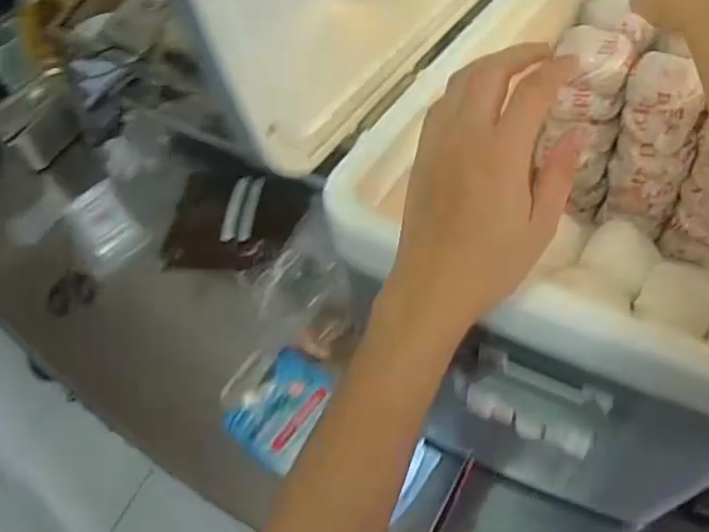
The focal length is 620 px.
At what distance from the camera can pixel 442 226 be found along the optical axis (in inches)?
10.94

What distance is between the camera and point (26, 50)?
0.895 meters

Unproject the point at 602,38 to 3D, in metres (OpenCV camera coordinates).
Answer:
(0.236, -0.220, 0.538)

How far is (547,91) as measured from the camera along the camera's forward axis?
274mm

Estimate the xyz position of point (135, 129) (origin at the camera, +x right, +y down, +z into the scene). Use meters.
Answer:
(-0.360, -0.201, 0.940)

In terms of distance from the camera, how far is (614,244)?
0.559 metres

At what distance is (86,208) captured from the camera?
2.726 ft

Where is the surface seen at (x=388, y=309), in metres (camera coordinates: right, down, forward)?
(0.015, 0.020, 0.286)

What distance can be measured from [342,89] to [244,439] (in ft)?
1.302

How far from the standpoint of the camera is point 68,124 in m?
0.875

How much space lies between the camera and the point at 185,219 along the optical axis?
79.8 cm

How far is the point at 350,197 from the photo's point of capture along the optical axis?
1.167ft

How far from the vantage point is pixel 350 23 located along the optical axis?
362mm
